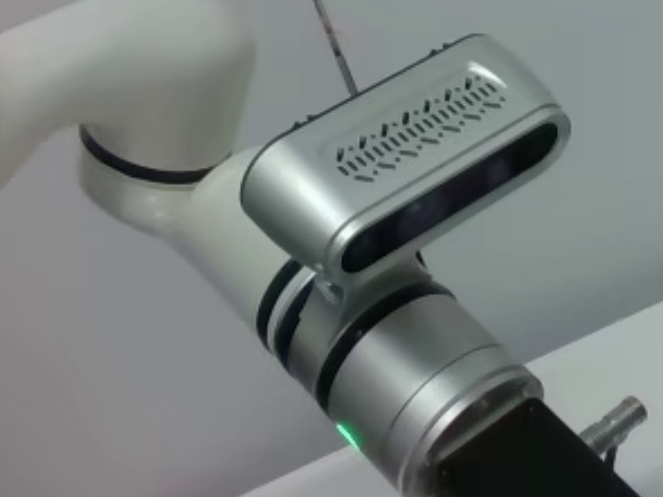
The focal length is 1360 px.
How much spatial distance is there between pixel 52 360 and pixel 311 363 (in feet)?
1.20

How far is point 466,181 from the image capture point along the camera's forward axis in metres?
0.45

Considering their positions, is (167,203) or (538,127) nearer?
(538,127)

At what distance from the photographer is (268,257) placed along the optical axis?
50.7 centimetres

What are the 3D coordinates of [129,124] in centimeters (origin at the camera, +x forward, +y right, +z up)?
(54.4, -7.8, 4.9)

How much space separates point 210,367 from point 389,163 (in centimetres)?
41.2

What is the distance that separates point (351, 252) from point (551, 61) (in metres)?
0.43

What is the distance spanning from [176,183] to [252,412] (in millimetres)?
310

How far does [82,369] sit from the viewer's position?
0.83m

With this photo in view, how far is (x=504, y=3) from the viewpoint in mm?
827

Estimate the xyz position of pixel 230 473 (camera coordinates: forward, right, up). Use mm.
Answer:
(847, -59, -134)

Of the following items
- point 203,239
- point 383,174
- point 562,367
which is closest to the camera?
point 383,174

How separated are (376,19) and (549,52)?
0.11m

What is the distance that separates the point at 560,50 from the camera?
835 mm

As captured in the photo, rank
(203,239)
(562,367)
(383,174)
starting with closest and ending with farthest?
(383,174) < (203,239) < (562,367)

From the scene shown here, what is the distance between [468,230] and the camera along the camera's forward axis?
0.86 meters

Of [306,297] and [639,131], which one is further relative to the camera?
[639,131]

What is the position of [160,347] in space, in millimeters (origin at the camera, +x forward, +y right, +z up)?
(829, -99, -58)

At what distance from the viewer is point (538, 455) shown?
0.44 meters

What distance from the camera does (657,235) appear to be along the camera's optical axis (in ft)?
2.84

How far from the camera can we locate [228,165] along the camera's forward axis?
556 millimetres

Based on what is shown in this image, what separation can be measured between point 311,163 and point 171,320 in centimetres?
39.3
